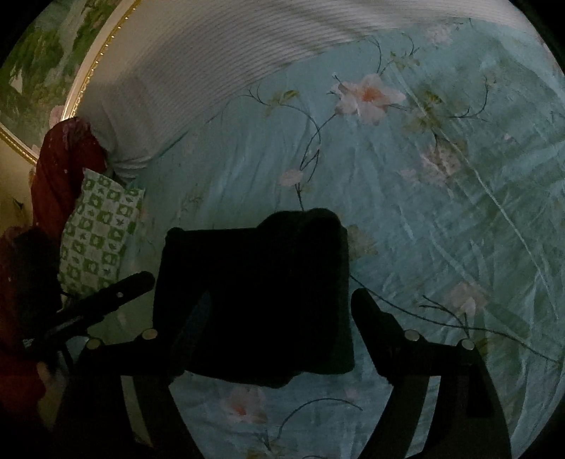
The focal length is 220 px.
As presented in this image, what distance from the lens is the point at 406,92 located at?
0.671ft

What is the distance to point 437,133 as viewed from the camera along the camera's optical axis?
6.88 inches

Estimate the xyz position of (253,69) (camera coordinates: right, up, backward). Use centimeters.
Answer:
(-5.7, 33.6, -35.2)

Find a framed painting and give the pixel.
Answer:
[39,64]

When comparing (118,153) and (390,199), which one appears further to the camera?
(118,153)

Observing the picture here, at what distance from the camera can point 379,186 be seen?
0.200m

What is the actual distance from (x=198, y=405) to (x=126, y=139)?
2.050ft

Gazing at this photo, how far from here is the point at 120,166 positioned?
0.519m

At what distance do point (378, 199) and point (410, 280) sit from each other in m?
0.084

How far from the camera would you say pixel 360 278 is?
0.580ft

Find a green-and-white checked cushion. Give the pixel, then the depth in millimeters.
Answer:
[99,233], 413 millimeters

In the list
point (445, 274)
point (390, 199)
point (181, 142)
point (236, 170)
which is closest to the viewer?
point (445, 274)

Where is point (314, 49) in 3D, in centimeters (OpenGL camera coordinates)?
(6.7, 36.0, -30.9)

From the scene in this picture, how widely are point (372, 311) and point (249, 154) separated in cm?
28.7

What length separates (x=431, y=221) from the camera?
0.162 meters

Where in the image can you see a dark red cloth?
(64, 177)

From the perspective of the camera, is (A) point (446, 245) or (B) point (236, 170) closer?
(A) point (446, 245)

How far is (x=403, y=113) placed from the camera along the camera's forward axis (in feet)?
0.665

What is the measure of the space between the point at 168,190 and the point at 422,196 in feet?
1.541

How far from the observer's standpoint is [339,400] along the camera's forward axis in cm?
13.2
